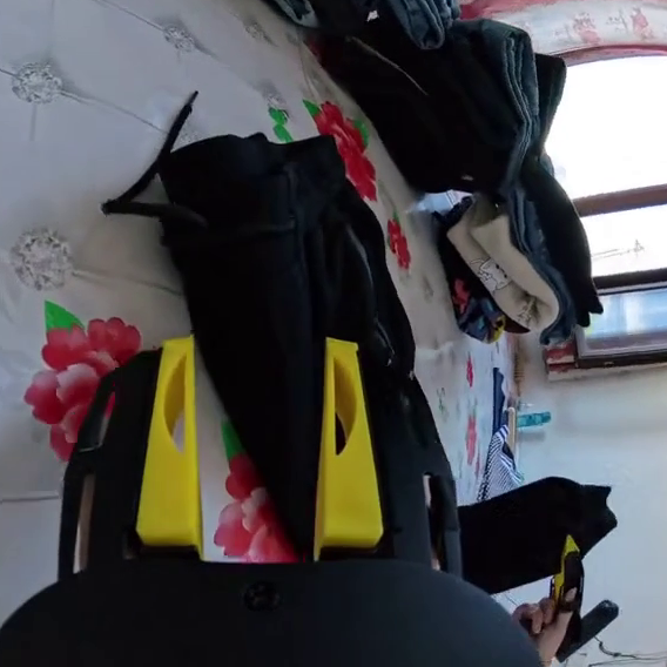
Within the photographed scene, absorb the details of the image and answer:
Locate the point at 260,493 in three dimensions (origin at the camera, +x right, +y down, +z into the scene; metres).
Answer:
(-0.067, 0.157, 0.295)

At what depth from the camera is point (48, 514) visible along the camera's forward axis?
0.135m

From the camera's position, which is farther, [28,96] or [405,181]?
[405,181]

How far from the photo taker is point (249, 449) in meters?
0.281

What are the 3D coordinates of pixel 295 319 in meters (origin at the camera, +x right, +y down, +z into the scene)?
(-0.029, -0.011, 0.256)

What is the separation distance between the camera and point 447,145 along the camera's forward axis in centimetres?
67.5

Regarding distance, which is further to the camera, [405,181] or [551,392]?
[551,392]

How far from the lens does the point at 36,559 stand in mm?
119

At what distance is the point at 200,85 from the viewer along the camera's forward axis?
28.3 centimetres

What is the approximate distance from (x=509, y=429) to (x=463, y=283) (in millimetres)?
1561

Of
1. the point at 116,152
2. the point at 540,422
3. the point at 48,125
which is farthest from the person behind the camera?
the point at 540,422

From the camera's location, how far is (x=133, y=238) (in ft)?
0.711

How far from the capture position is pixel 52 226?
0.164 m

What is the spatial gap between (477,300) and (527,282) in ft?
0.574

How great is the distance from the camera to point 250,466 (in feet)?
0.950

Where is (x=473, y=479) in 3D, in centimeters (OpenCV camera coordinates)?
(56.3, 55.2, 116.9)

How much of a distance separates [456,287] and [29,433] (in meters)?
0.993

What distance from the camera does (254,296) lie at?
0.236 m

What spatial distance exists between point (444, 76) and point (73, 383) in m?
0.801

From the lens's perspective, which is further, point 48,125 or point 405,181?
point 405,181

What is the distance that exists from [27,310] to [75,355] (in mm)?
44

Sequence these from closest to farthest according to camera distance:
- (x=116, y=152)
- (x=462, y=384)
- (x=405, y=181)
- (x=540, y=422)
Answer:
(x=116, y=152)
(x=405, y=181)
(x=462, y=384)
(x=540, y=422)

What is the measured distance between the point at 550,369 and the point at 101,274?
3379 mm
